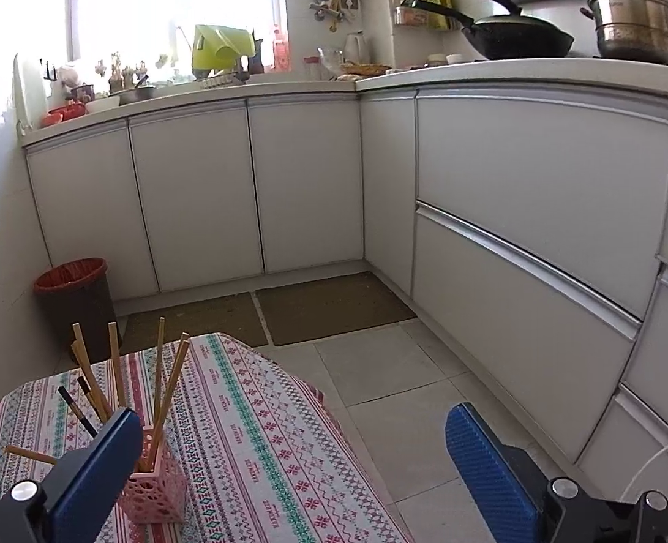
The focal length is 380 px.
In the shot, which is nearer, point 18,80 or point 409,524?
point 409,524

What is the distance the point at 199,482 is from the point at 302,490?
0.132 m

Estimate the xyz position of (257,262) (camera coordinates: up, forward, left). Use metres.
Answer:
(0.034, 1.393, 0.285)

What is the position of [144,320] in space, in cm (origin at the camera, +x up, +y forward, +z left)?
(-17.4, 126.6, 70.0)

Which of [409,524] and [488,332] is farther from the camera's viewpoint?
[488,332]

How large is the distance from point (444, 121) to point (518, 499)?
915mm

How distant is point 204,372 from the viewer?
0.604 meters

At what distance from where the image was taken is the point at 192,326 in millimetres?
1230

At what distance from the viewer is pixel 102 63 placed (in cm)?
134.2

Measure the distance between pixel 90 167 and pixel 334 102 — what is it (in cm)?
87.2

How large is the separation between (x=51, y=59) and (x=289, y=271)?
143.6 centimetres

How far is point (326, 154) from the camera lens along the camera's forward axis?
1.312 meters

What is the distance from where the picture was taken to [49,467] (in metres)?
0.377

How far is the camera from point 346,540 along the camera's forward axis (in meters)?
0.330

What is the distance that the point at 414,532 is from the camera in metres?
0.560

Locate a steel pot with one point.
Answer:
(642, 15)

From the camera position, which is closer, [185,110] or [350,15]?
[185,110]

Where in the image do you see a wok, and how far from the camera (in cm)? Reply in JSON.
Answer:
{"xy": [517, 40], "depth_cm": 75.4}

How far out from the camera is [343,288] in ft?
4.758

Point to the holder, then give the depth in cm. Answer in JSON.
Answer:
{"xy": [158, 490], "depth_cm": 31.1}
